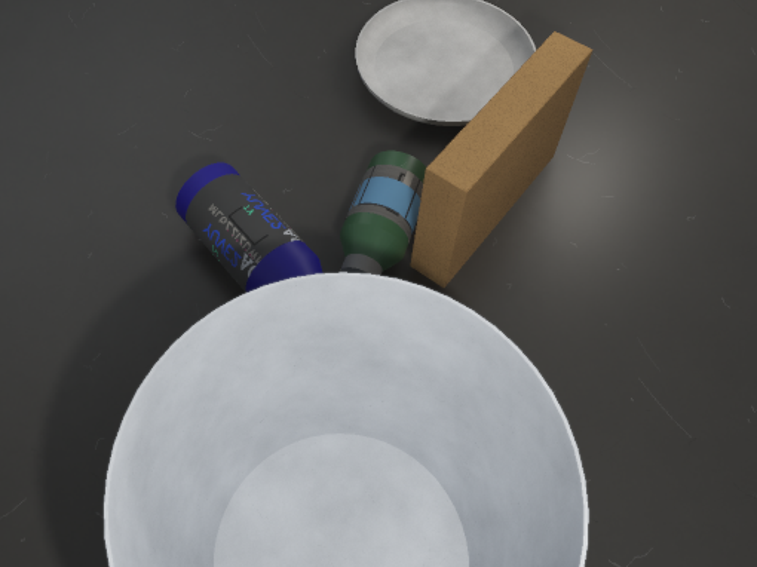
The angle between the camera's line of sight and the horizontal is 60°.
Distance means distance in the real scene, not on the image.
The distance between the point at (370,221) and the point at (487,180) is 9.6 centimetres.
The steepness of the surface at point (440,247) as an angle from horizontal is 90°.
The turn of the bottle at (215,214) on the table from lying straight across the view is 49°.
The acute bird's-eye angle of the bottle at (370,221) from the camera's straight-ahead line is 13°.
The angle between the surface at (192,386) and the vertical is 6°.
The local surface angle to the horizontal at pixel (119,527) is 86°.
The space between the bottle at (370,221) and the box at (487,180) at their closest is 0.5 centimetres.
